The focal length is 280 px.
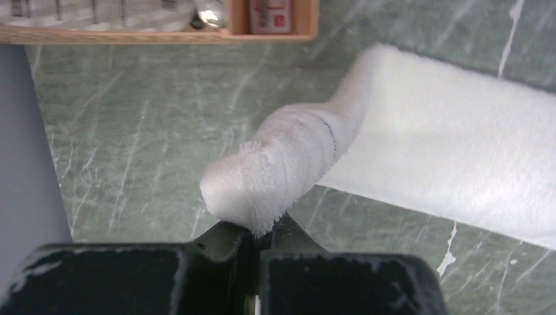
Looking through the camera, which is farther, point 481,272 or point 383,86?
point 481,272

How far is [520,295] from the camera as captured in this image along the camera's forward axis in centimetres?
37.3

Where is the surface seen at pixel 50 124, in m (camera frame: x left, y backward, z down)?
(0.272, -0.334, -0.042)

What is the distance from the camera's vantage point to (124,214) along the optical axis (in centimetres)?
37.1

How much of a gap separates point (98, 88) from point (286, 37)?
0.766 ft

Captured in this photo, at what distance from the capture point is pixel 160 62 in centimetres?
30.2

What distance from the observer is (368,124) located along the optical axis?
30.8cm

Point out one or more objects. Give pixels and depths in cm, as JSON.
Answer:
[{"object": "cream-white towel", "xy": [446, 157], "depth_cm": 31.2}]

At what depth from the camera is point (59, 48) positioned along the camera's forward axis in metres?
0.303

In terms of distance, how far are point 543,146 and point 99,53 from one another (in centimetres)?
48.7

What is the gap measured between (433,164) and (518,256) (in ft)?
0.590

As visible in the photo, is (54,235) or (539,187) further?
(54,235)

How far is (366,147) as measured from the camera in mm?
318

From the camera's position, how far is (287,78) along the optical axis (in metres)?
0.299

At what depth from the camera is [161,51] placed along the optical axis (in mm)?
298

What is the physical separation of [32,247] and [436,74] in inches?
20.50

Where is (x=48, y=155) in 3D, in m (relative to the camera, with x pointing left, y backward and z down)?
(0.285, -0.349, -0.004)

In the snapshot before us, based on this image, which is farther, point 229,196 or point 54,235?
point 54,235
